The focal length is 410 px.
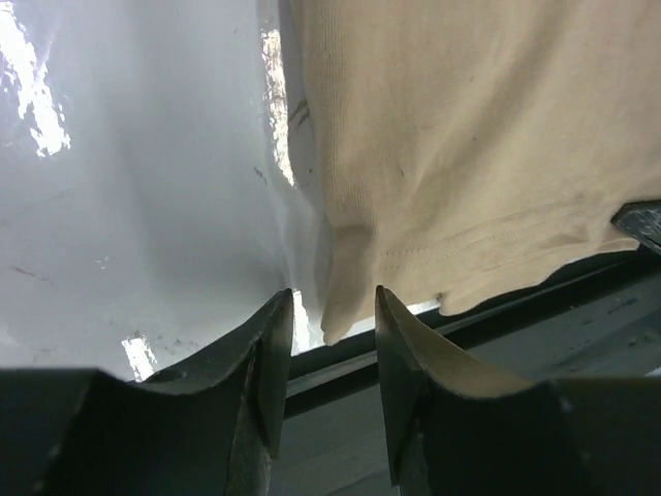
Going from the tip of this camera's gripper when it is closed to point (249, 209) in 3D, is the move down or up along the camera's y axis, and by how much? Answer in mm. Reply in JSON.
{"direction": "up", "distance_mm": 32}

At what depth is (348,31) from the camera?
0.107 meters

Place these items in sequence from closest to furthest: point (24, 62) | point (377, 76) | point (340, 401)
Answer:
point (24, 62) → point (377, 76) → point (340, 401)

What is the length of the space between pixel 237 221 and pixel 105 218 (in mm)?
37

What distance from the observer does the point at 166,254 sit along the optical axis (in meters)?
0.126

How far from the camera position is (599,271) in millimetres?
250

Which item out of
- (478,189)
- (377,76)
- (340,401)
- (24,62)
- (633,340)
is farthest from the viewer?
(633,340)

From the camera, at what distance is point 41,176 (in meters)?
0.103

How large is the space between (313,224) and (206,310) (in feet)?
0.158

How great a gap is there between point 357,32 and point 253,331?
0.083m

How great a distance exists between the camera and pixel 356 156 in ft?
0.408

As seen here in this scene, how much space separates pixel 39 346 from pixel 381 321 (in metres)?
0.106

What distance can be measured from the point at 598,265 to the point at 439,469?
232mm

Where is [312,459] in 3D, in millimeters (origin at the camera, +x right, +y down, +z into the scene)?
(-12, 105, 202)

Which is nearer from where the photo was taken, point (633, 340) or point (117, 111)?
point (117, 111)

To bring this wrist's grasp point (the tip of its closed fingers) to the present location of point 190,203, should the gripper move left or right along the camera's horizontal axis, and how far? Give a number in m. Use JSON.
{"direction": "left", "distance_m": 0.042}

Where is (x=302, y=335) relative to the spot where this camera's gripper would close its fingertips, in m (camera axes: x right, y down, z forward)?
(-0.012, 0.016, 0.016)

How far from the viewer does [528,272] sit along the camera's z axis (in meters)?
0.197

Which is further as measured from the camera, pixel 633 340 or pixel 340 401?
pixel 633 340

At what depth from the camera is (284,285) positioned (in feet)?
0.492

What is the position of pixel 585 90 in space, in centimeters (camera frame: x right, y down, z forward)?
(9.7, -6.2, 15.6)

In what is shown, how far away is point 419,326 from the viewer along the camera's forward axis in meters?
0.108

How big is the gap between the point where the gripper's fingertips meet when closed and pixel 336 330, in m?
0.015

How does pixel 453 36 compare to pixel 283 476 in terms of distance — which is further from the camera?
pixel 283 476

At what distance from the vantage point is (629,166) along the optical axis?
195 millimetres

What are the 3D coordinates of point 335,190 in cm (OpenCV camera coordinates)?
(0.0, -1.8, 12.7)
